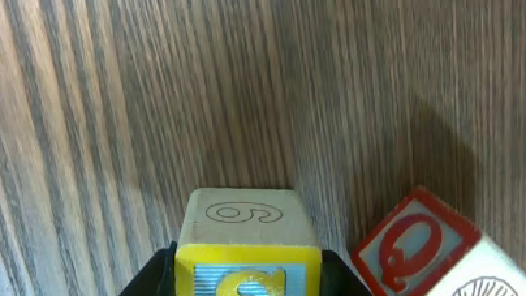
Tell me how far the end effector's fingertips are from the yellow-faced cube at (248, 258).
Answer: 13 mm
